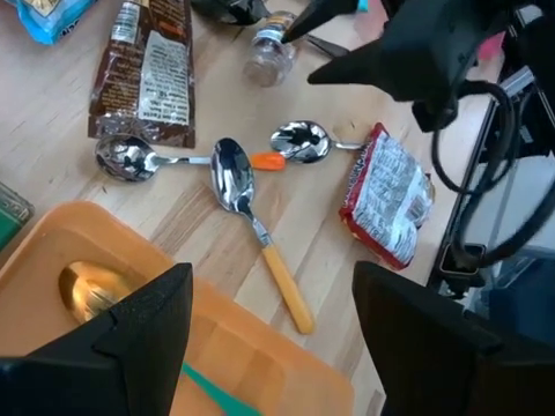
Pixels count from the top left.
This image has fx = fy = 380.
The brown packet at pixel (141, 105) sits 20.5 centimetres from the gripper's fingertips.
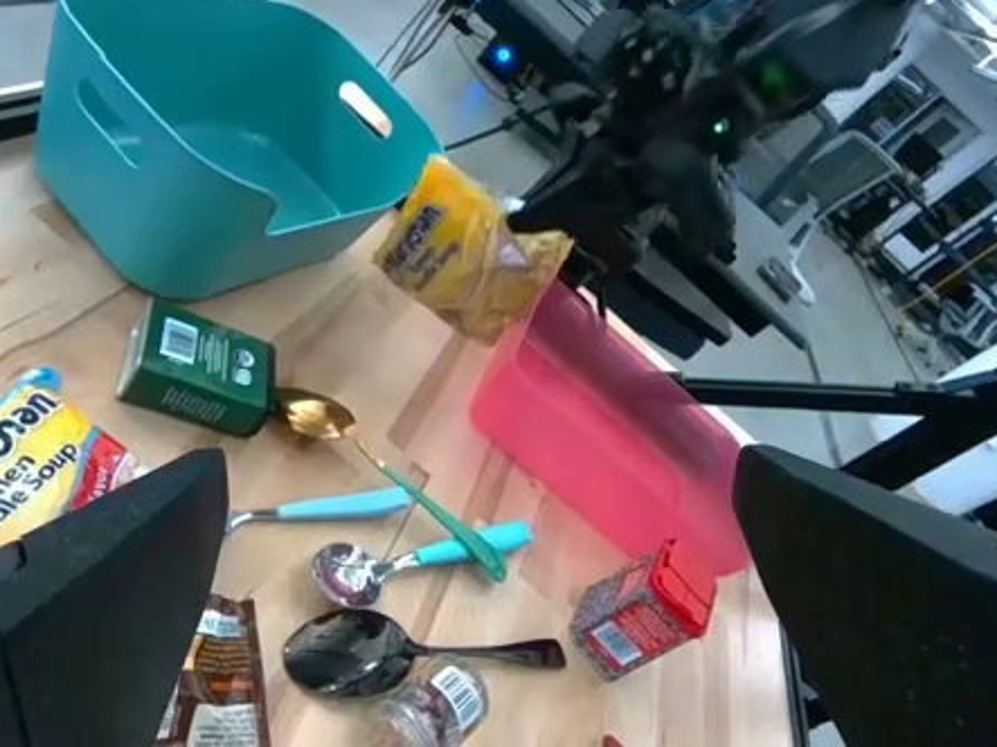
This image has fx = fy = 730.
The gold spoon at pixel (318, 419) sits 35.6 centimetres from the gripper's fingertips.
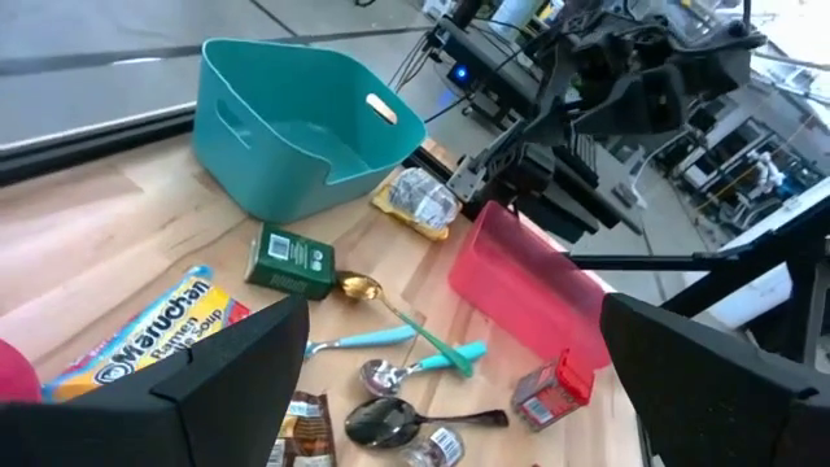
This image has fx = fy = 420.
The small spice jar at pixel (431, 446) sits 29.0 centimetres from the gripper's fingertips.
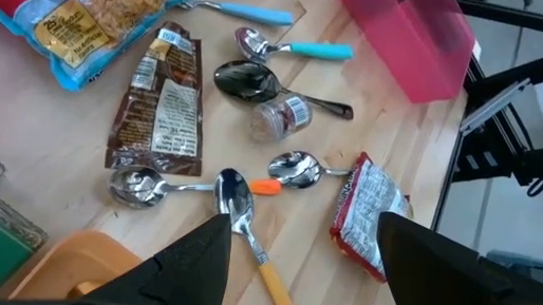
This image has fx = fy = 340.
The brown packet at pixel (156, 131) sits 21.3 centimetres from the gripper's fingertips.
